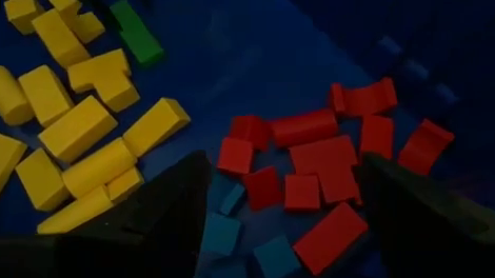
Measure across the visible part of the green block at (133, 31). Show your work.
Real span ≈ 2.8 cm
Edge pixels: (123, 39), (144, 25)
Apparent span = sqrt((144 - 123)^2 + (39 - 25)^2) = 25 px
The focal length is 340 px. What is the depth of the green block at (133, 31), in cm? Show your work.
Depth = focal length * real span / apparent span = 340 * 2.8 / 25 = 38.1 cm
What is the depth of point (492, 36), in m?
0.23
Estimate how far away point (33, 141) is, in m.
0.34
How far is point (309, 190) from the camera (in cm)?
30.4
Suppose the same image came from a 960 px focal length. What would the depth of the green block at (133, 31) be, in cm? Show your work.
Depth = focal length * real span / apparent span = 960 * 2.8 / 25 = 107.5 cm
